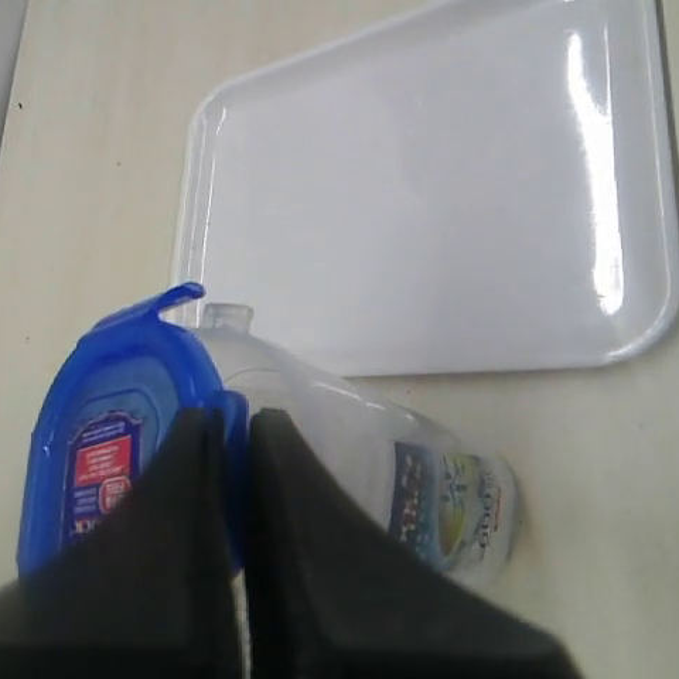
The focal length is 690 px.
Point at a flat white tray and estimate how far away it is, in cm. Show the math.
Location: (430, 184)
Edge pixels: (182, 196), (676, 178)
Apparent size = sqrt((676 - 182)^2 + (196 - 178)^2) = 494 px
True size: about 26.5 cm
Distance = focal length * true size / apparent size = 690 * 26.5 / 494 = 37.0 cm
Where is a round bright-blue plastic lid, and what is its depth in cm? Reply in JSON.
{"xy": [105, 423], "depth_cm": 15.0}
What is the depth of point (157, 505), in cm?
8.5
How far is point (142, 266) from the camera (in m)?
0.462
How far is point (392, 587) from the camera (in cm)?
6.7
